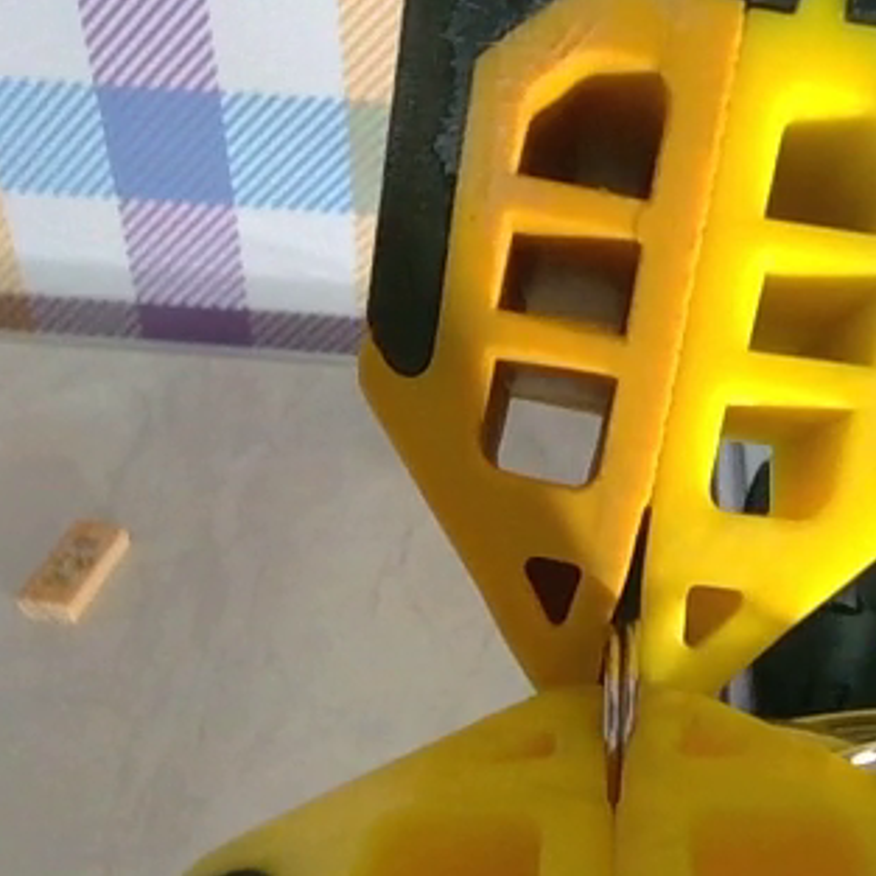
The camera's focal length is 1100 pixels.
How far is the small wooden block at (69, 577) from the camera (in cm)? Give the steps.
Physical span ≈ 6.1 cm
Edges: (41, 617), (107, 524)
Span in the image = √((107 − 41)² + (617 − 524)²) = 114 px
Depth = focal length × physical span ÷ span in the image = 1100 × 6.1 ÷ 114 = 58.9 cm
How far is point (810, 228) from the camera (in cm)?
8.6
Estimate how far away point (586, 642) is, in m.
0.092
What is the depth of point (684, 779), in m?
0.075
